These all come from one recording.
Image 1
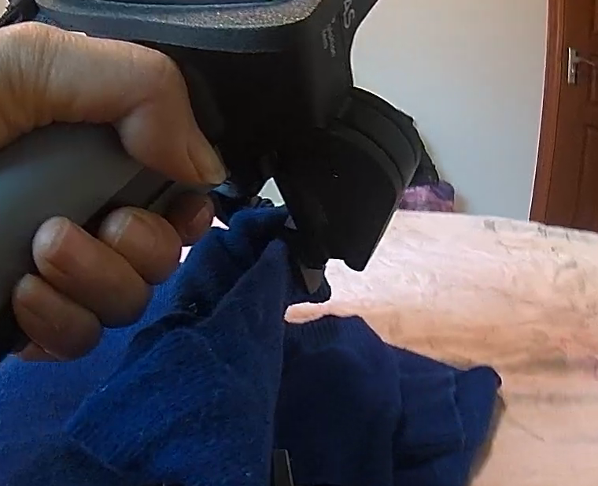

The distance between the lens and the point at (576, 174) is 2.3 meters.
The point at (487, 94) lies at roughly 2.4 meters from the camera.
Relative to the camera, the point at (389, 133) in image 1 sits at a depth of 0.2 meters.
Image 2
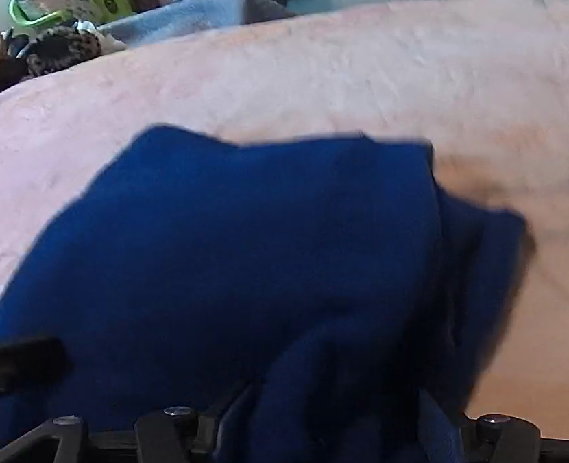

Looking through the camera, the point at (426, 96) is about 0.3 meters away.
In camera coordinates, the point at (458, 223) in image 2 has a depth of 0.2 meters.
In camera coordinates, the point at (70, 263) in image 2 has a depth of 0.2 meters.
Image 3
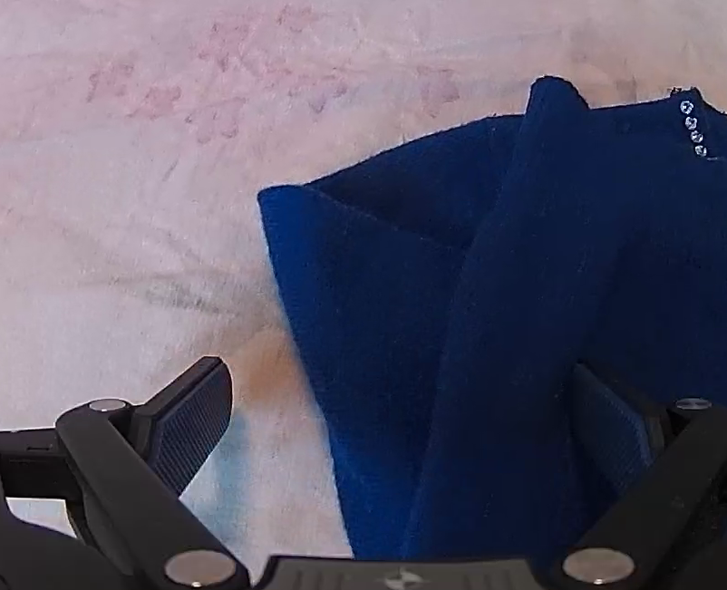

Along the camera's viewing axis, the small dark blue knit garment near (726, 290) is 0.2 meters out.
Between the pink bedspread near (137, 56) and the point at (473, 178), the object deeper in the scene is the pink bedspread near (137, 56).
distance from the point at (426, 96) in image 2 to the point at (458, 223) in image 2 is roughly 0.2 meters
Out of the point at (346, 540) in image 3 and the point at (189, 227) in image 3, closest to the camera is the point at (346, 540) in image 3.
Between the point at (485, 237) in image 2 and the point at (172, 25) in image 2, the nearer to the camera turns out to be the point at (485, 237) in image 2.
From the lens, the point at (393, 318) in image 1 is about 0.4 meters away.
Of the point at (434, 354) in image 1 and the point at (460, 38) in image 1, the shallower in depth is the point at (434, 354) in image 1.
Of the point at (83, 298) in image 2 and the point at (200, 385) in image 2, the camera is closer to the point at (200, 385) in image 2.
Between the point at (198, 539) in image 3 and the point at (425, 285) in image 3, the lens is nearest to the point at (198, 539) in image 3.
